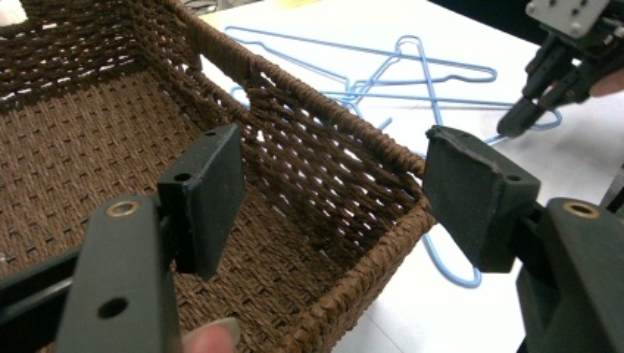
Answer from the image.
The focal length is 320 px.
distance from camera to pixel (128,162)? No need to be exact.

28 cm

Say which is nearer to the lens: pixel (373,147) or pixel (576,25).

Pixel (373,147)

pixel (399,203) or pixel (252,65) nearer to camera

Pixel (399,203)

